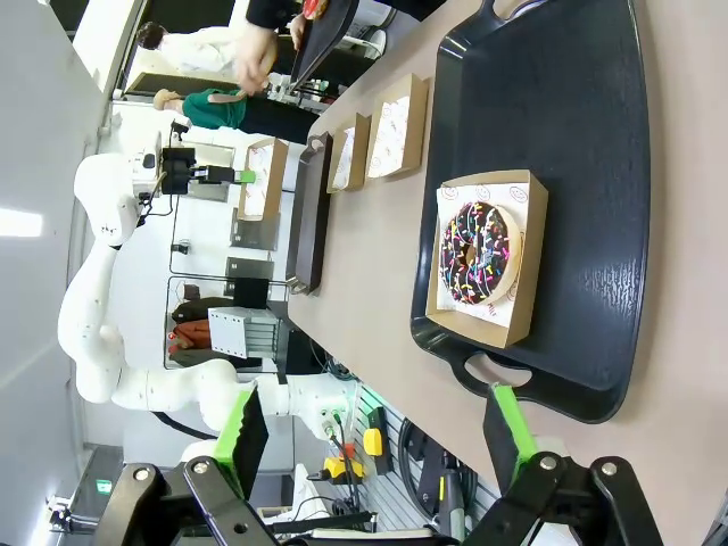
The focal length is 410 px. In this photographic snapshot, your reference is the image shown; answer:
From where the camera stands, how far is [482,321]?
357mm

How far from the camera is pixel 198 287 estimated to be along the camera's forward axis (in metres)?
4.04

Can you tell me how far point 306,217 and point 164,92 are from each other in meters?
2.23

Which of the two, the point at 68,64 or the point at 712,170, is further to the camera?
the point at 68,64

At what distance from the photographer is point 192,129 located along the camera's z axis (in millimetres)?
3814

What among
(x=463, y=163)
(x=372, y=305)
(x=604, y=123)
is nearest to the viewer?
(x=604, y=123)

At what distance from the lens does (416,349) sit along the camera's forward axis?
523 mm

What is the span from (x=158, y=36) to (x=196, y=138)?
2072mm

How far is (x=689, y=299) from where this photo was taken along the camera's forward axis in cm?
20.4

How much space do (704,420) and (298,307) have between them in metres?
1.01

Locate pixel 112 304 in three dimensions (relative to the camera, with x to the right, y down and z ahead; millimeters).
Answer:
(-2540, 203, 3613)

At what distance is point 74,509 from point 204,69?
3.95 meters

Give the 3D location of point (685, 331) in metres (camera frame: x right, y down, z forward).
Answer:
(0.203, 0.030, 0.205)

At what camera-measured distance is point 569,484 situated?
0.09 metres

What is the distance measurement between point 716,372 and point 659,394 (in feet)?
0.15

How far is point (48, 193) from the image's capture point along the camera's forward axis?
241.3 cm

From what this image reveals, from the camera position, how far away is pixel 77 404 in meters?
3.35

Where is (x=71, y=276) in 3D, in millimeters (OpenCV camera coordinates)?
(-2673, -64, 3094)

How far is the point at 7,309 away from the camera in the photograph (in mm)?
1930

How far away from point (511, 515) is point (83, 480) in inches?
185.30

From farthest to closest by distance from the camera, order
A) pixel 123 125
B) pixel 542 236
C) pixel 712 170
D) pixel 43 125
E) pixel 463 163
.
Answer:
pixel 123 125 > pixel 43 125 > pixel 463 163 > pixel 542 236 > pixel 712 170

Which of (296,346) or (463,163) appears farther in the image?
(296,346)
